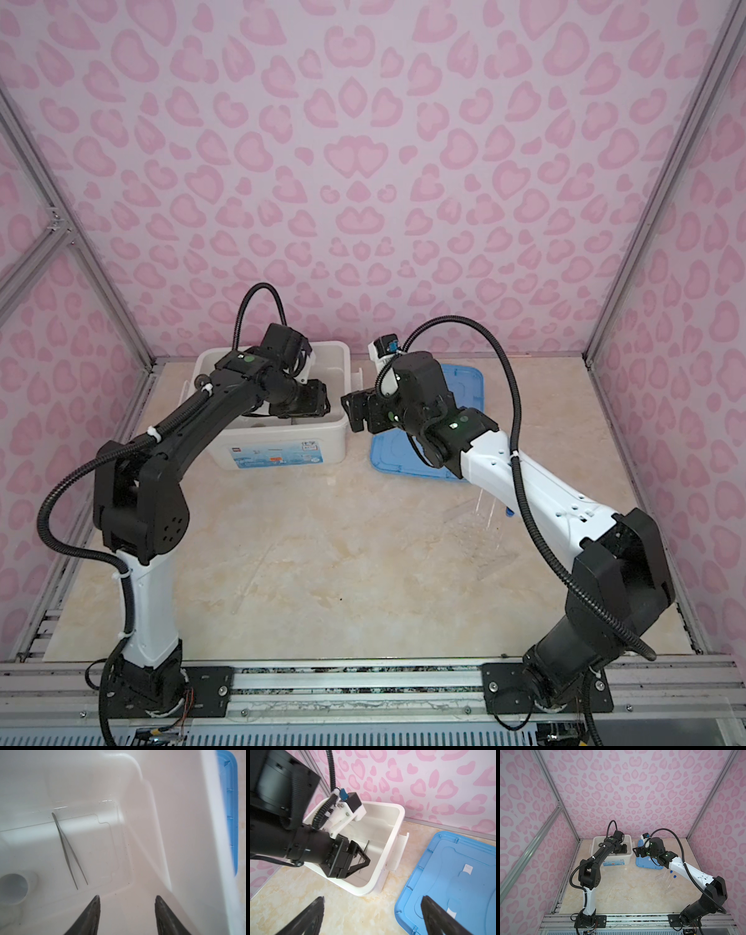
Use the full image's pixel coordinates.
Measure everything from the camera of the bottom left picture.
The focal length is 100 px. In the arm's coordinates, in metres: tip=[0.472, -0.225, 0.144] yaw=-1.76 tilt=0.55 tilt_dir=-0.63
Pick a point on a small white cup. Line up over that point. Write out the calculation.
Small white cup: pixel (11, 887)
Spot straight below the gripper: (110, 870)
Gap right in the image ≈ -0.152 m
Gap up in the image ≈ -0.011 m
Image right, in the arm's axes = (cos(yaw), sin(yaw)) = (cos(-1.76), sin(-1.76)) = (-0.188, -0.982)
Image up, in the arm's axes = (-sin(yaw), cos(yaw)) = (0.982, -0.188)
Move = gap right * image right + gap up * image up = -0.152 * (-0.188, -0.982) + (-0.011) * (0.982, -0.188) = (0.018, 0.151) m
Goal = tip + move = (0.472, -0.225) + (0.018, 0.151) = (0.490, -0.074) m
Distance to move = sqrt(0.018^2 + 0.151^2) = 0.152 m
Already lined up (within 0.02 m)? 0.152 >= 0.02, so no
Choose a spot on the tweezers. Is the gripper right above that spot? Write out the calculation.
Tweezers: pixel (65, 851)
Spot straight below the gripper: (110, 870)
Gap right in the image ≈ -0.086 m
Gap up in the image ≈ 0.038 m
Image right, in the arm's axes = (cos(yaw), sin(yaw)) = (cos(-1.76), sin(-1.76)) = (-0.188, -0.982)
Image up, in the arm's axes = (-sin(yaw), cos(yaw)) = (0.982, -0.188)
Move = gap right * image right + gap up * image up = -0.086 * (-0.188, -0.982) + 0.038 * (0.982, -0.188) = (0.053, 0.077) m
Goal = tip + move = (0.472, -0.225) + (0.053, 0.077) = (0.525, -0.148) m
Distance to move = sqrt(0.053^2 + 0.077^2) = 0.093 m
Lined up (within 0.02 m)? 0.093 >= 0.02, so no
